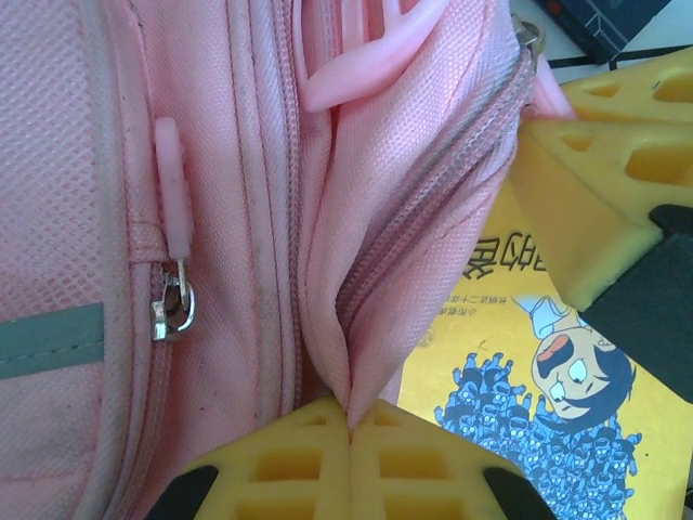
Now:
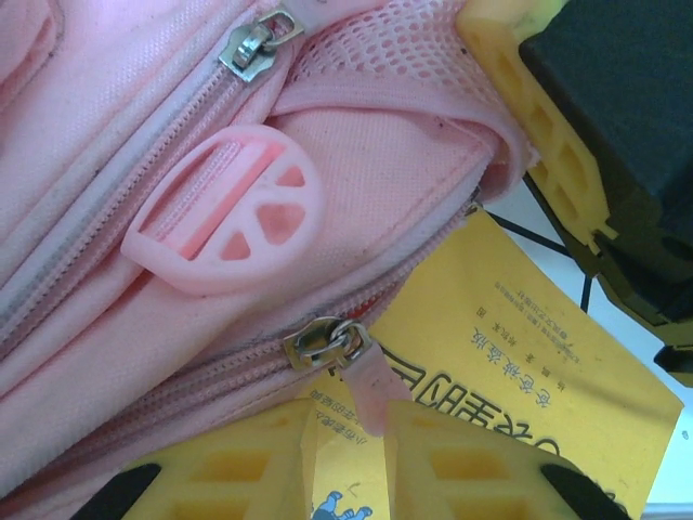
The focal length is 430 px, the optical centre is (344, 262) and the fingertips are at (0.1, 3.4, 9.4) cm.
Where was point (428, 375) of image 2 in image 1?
[502, 240]
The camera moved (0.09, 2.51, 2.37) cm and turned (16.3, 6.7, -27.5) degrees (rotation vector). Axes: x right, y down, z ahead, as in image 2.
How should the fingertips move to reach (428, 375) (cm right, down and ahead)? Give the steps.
In image 1: (502, 240)
Lens distortion: small
Without the rotation = (502, 240) rotated by (-16.3, -6.7, 27.5) degrees = (418, 424)
Parallax in y = 424 - 375 = 49 px
Pixels from centre = 424 - 262 = 162 px
Depth = (focal length * move down - pixels from centre * move ahead) / parallax = (430 * 2.51 - 162 * 2.37) / 49 = (1079.3 - 383.94) / 49 = 695.36 / 49 = 14.2 cm
Right of the camera = (x - centre x) * depth / focal length = (428 - 344) * 14.2 / 430 = 2.8 cm
Down from the camera = (y - centre y) * depth / focal length = (375 - 262) * 14.2 / 430 = 3.7 cm
Offset = (right, down, depth) - fingertips = (2.8, 3.7, 14.2) - (0.1, 3.4, 9.4) = (2.7, 0.3, 4.8) cm
Between the fingers? no
